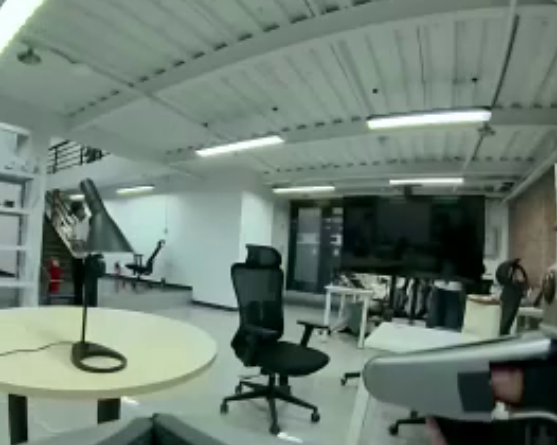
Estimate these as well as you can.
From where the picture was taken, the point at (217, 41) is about 2.77 meters away.
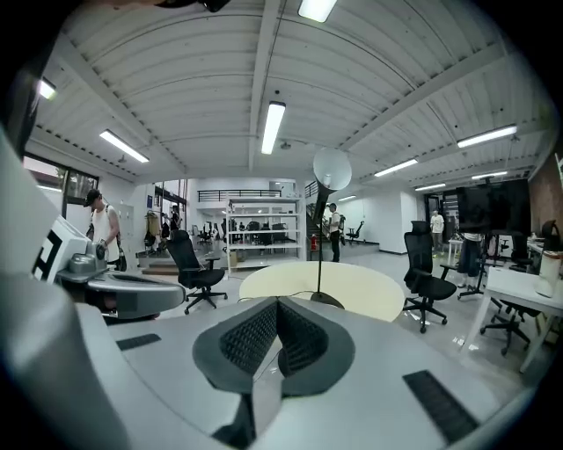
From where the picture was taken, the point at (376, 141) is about 2.26 meters away.
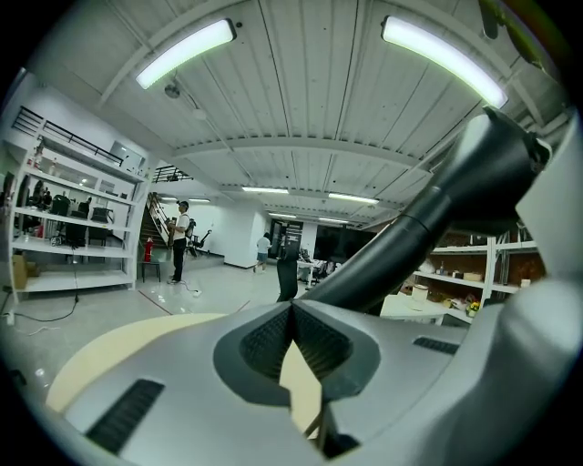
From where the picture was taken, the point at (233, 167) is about 3.23 meters away.
